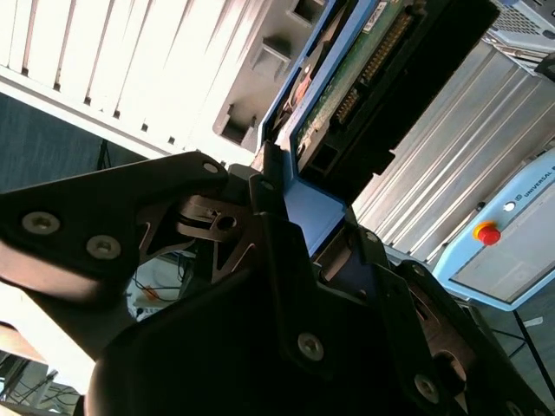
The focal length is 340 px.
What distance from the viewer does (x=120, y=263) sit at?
0.068 meters

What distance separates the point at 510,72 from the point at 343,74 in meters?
0.436

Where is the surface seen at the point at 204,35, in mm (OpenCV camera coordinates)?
(-89, -210, 418)

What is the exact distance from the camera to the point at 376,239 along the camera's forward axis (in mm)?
127

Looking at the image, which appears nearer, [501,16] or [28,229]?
[28,229]

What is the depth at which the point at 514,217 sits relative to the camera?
1.694 ft

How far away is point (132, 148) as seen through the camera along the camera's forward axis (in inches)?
19.30

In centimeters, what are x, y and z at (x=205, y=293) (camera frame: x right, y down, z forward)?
(-1.5, 1.9, 7.3)

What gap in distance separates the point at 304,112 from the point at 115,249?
11.3cm

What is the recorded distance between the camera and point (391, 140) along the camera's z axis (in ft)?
0.393

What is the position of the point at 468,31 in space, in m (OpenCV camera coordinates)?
(0.057, -0.052, 0.101)

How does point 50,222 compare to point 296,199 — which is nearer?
point 50,222

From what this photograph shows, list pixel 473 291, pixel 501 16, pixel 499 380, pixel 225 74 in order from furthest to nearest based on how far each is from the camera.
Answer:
pixel 473 291 > pixel 225 74 > pixel 501 16 > pixel 499 380

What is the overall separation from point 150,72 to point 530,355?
6.930 feet

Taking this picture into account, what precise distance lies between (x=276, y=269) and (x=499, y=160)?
0.551 metres

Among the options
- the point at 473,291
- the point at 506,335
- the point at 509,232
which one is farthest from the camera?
the point at 506,335

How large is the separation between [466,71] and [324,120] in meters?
0.412

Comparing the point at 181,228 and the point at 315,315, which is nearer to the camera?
the point at 315,315

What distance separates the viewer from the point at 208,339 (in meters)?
0.064

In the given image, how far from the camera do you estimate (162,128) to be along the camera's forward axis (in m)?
0.480

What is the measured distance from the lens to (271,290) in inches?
2.97

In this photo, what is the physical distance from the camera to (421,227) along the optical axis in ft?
1.885

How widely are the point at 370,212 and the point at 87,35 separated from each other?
1.528 feet
